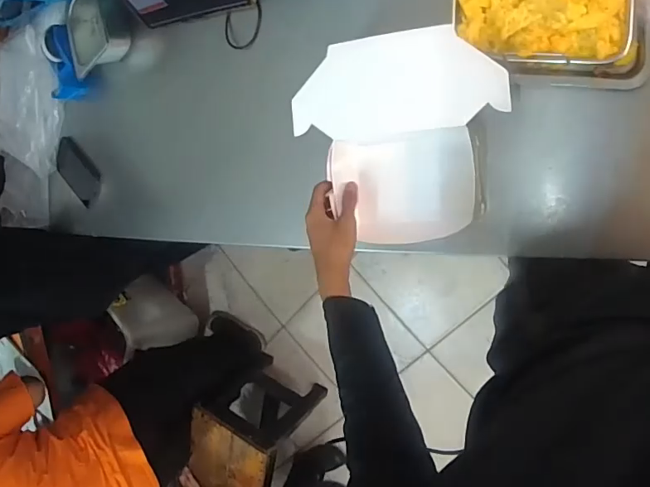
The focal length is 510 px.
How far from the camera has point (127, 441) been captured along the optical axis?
115.7 centimetres

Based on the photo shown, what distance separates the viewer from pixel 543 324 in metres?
0.42

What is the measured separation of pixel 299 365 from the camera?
1.76 metres

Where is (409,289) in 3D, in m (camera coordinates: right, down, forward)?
(0.265, 0.144, 1.584)

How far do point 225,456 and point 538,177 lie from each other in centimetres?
132.6

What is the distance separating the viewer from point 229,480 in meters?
1.53

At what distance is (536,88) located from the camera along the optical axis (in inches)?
22.18

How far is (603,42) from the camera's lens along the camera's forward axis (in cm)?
47.8

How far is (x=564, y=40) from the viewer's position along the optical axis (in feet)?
1.65

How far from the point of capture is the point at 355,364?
546mm

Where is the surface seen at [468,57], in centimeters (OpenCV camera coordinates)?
(15.3, -21.1, 53.5)

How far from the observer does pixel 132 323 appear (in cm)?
162.1

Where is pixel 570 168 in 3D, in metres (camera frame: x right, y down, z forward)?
(0.297, -0.094, 0.567)

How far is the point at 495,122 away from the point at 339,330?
31.6 centimetres
